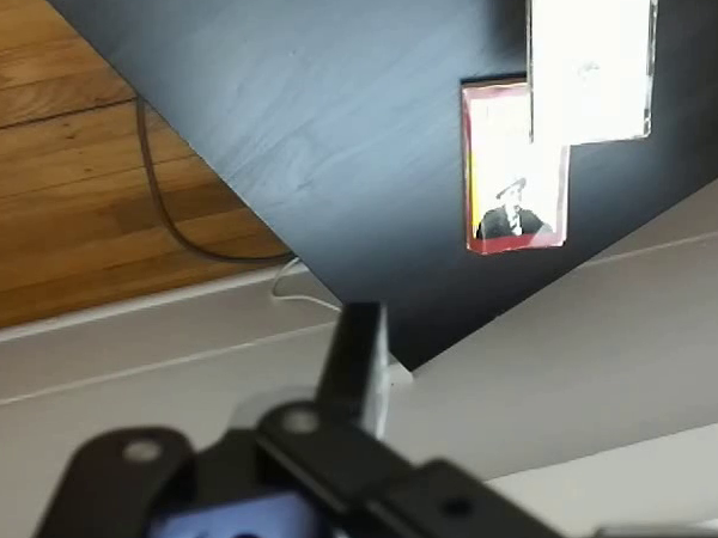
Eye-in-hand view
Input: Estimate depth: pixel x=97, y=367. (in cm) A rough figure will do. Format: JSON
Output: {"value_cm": 143}
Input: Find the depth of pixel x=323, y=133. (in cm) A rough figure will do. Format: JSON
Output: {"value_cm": 85}
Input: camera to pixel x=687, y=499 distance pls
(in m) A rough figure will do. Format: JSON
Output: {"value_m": 0.91}
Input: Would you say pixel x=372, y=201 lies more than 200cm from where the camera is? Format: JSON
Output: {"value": false}
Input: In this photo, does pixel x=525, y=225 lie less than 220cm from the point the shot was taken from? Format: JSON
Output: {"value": true}
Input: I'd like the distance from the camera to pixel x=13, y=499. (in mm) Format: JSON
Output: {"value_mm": 1228}
